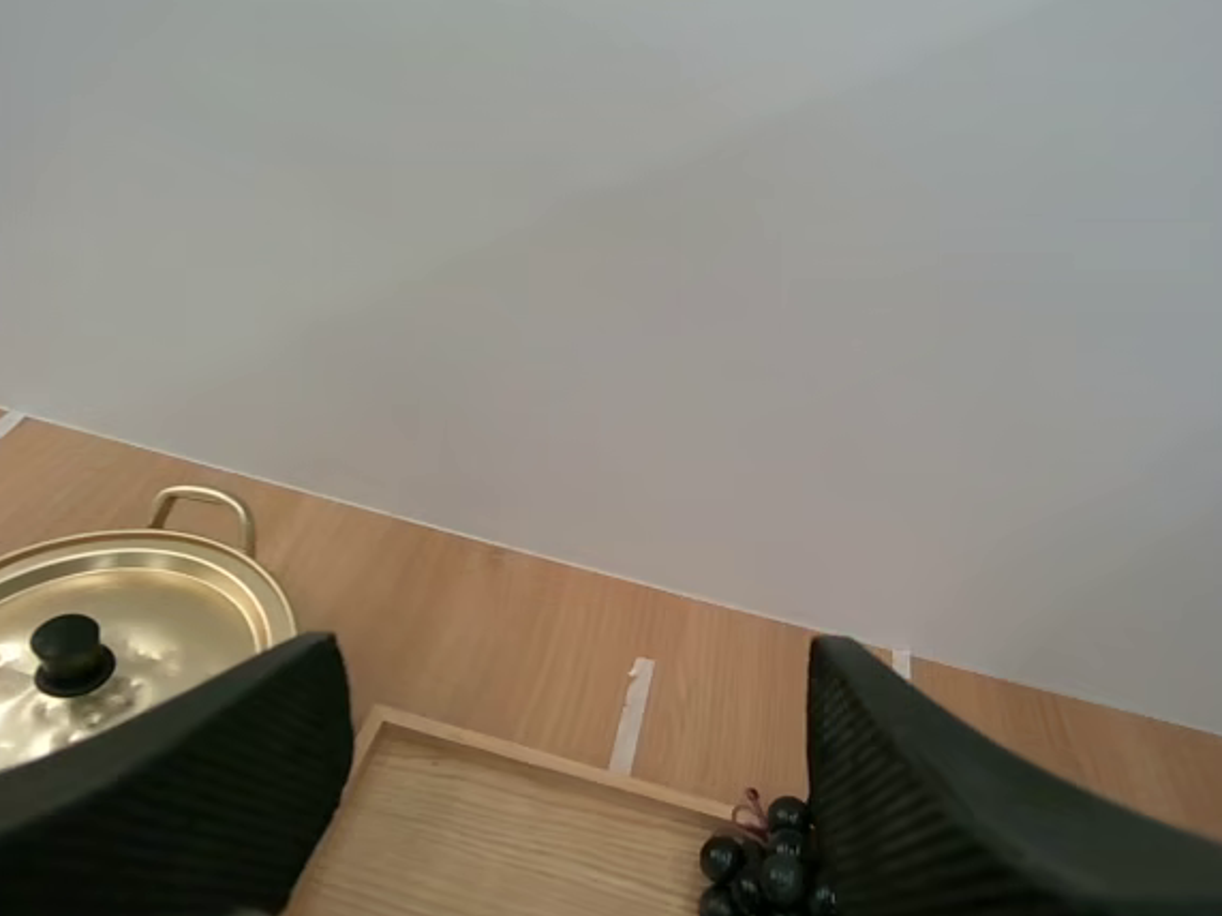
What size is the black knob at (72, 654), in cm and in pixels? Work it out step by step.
Physical size ~ 3.4 cm
Edge pixels: (67, 614), (78, 695)
Apparent size = sqrt((78 - 67)**2 + (695 - 614)**2) = 82 px
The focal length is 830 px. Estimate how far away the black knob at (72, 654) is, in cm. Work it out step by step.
Distance from the camera = focal length * physical size / apparent size = 830 * 3.4 / 82 = 34.4 cm
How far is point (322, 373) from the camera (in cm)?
49.1
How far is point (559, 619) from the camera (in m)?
0.52
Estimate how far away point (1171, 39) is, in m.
0.31
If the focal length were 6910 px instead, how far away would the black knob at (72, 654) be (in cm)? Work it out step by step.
Distance from the camera = focal length * physical size / apparent size = 6910 * 3.4 / 82 = 286.5 cm
